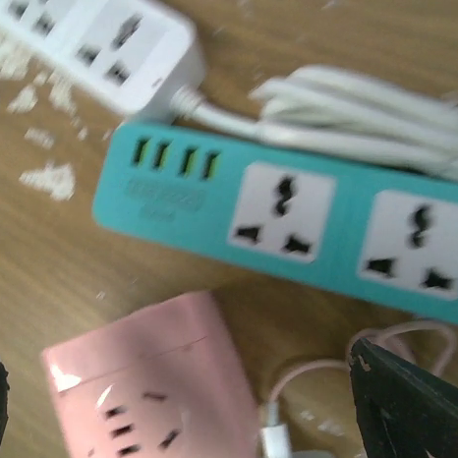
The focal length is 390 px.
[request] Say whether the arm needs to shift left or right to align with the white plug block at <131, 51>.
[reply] left
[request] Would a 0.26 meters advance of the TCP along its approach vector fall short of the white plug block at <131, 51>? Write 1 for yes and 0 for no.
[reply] 0
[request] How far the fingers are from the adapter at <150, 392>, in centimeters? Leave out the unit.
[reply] 3.4
